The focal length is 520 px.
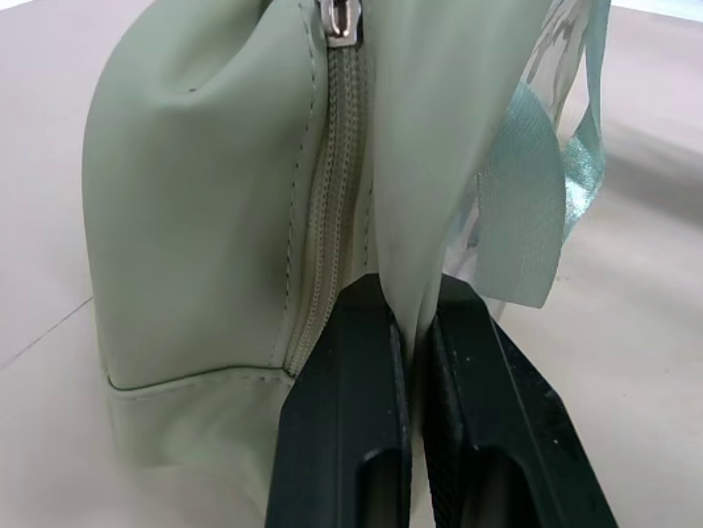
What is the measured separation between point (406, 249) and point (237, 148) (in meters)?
0.042

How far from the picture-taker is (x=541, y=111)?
104 mm

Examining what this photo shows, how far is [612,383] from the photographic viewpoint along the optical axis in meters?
0.215

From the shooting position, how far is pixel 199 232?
10.5 centimetres

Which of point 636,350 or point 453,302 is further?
point 636,350

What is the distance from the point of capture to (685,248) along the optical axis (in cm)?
28.0

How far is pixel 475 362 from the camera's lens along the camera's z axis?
64 millimetres

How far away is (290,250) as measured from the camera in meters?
0.109

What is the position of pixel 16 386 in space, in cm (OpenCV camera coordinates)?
(-13.6, 5.0, 20.9)

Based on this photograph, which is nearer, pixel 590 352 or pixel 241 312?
pixel 241 312

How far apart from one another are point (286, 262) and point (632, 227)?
9.96 inches

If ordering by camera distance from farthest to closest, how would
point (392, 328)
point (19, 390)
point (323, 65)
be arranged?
point (19, 390) > point (323, 65) > point (392, 328)

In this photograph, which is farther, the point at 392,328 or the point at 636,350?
the point at 636,350

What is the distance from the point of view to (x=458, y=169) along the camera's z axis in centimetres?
6.9

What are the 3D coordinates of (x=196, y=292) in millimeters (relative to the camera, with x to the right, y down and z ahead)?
(-33, 6, 111)

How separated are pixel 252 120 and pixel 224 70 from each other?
0.42 inches

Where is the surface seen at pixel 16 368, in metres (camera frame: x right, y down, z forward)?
(-0.140, 0.044, 0.215)

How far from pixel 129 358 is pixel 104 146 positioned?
1.97 inches

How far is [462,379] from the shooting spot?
63 millimetres

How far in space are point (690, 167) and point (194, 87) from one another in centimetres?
35.5

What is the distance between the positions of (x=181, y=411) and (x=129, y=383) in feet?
0.049

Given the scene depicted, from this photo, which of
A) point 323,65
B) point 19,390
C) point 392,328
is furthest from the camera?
point 19,390

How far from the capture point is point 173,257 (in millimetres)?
107
